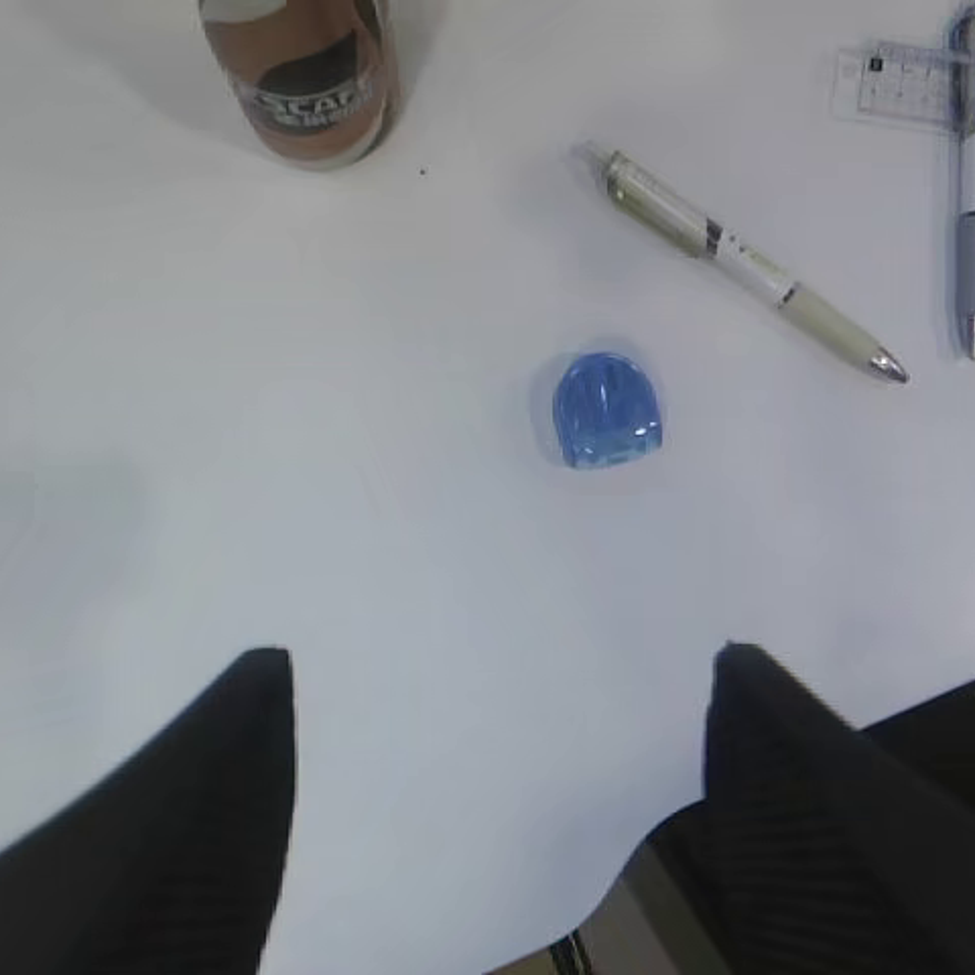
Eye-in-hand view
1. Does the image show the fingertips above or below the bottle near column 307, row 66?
below
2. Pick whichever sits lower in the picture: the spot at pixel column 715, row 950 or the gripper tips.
the spot at pixel column 715, row 950
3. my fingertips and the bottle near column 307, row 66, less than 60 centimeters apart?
yes
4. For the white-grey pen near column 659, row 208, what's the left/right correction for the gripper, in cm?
right: 6.1 centimeters
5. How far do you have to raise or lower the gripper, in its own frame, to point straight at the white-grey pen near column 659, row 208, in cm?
up: 2.5 centimeters
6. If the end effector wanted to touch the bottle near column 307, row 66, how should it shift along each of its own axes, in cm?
left: 5.6 centimeters, up: 7.4 centimeters and forward: 22.1 centimeters
